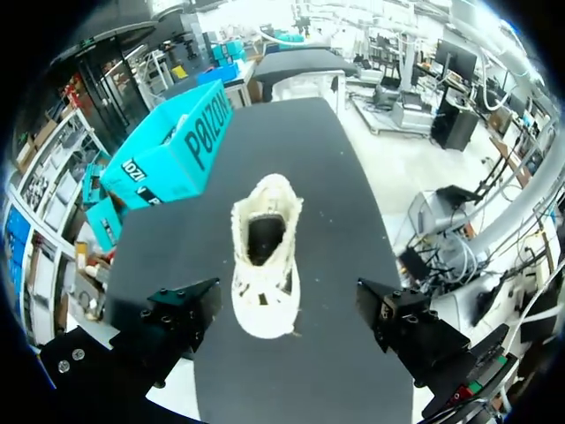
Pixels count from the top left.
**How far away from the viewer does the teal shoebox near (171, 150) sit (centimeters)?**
Around 28.7 cm

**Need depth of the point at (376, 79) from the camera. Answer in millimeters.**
Around 2074 mm

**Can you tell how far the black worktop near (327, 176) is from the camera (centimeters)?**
Around 38.5 cm

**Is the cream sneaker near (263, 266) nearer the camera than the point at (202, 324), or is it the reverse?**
The point at (202, 324)

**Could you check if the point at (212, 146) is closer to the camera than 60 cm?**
Yes

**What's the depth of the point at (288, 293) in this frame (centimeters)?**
Around 22.0 cm

